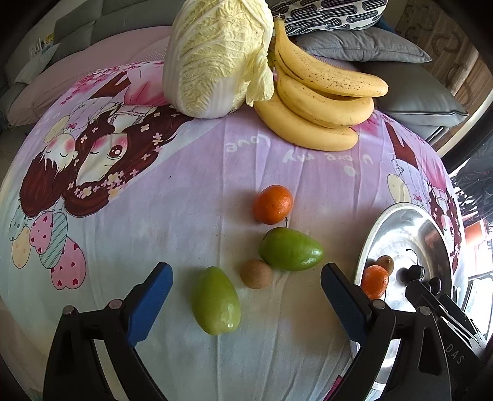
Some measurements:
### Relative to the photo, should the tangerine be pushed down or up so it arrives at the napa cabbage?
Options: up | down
up

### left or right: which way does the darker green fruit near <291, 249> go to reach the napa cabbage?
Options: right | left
left

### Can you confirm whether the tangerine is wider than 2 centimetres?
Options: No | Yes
Yes

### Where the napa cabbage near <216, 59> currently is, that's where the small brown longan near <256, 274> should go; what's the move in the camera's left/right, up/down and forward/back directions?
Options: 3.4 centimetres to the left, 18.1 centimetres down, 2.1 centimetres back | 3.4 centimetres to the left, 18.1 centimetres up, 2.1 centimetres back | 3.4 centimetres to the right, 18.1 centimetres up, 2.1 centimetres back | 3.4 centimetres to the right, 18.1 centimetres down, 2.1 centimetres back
3.4 centimetres to the left, 18.1 centimetres up, 2.1 centimetres back

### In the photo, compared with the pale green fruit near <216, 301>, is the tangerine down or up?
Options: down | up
up

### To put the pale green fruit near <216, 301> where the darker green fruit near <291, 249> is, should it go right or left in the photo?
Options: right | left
right

